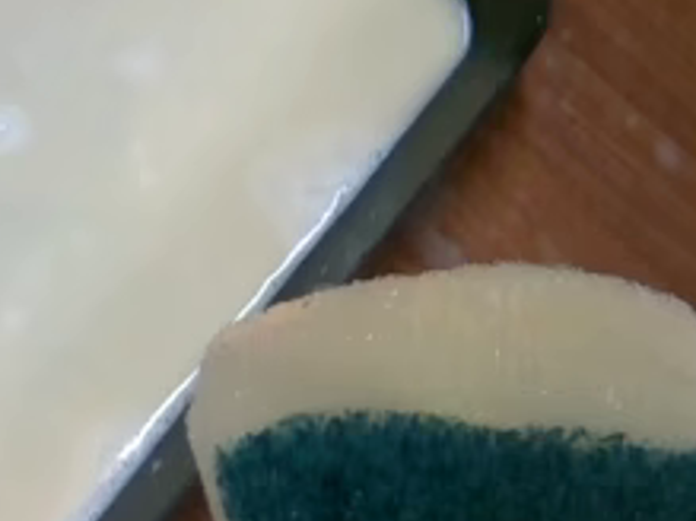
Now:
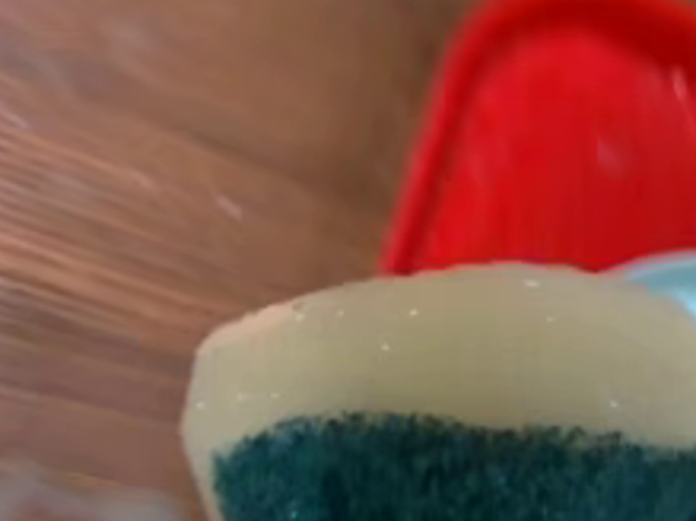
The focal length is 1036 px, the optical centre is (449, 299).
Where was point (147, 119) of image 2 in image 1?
hidden
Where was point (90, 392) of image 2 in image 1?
out of view
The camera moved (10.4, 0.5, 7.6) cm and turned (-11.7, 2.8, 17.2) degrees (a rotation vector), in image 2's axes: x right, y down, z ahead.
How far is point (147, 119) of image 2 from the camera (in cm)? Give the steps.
Same point in image 1: hidden, so can't triangulate
Depth by eye ≈ 24.4 cm
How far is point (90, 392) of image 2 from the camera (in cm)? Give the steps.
Same point in image 1: out of view, so can't triangulate
Depth by eye ≈ 23.9 cm
